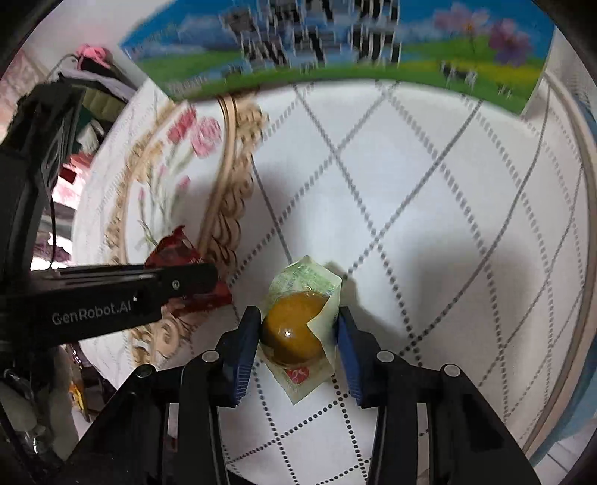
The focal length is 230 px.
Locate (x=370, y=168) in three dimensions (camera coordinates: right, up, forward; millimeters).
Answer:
(44, 51, 131)

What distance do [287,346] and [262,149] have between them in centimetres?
13.8

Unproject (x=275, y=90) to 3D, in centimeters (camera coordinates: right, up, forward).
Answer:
(-2.0, 14.4, 16.8)

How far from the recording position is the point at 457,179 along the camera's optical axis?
111 millimetres

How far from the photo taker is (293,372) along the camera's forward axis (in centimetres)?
11.4

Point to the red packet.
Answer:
[175,250]

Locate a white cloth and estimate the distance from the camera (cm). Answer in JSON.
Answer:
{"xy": [448, 187], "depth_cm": 11.2}

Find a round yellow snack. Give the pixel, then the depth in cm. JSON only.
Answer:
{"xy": [295, 328], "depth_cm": 10.3}

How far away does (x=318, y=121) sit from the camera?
0.484 feet

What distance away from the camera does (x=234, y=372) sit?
7.1 centimetres

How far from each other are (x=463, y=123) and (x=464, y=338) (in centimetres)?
14.2

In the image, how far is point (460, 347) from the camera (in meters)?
0.102

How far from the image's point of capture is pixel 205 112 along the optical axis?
200 millimetres

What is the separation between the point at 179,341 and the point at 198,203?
12.4 cm

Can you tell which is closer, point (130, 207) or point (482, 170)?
point (482, 170)

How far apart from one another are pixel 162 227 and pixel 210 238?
0.228 feet

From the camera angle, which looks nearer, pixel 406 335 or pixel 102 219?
pixel 406 335

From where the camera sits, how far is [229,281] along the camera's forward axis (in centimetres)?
16.2

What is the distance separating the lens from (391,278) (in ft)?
0.399

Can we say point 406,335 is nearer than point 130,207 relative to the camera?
Yes
